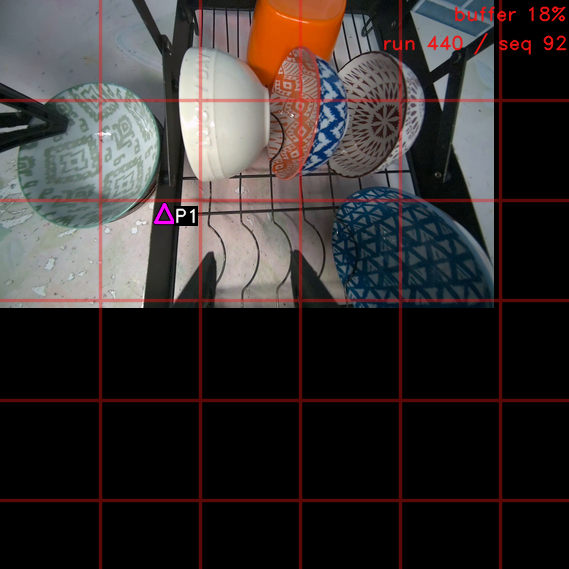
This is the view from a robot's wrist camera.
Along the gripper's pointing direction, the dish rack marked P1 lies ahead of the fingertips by 2.3 inches.
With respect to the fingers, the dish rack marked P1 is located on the left.
